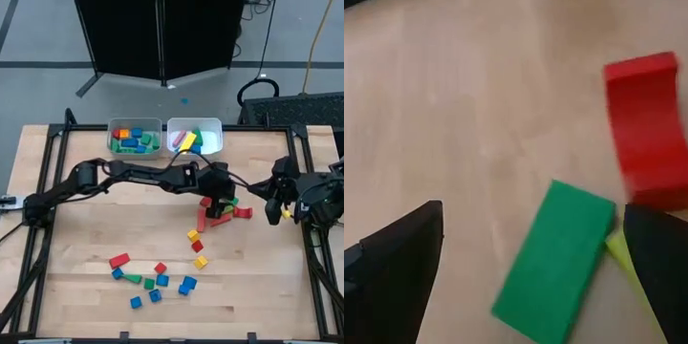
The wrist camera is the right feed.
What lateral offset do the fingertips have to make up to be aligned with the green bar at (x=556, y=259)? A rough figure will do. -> right: 1 centimeter
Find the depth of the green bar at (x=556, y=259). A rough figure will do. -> ~13 centimeters
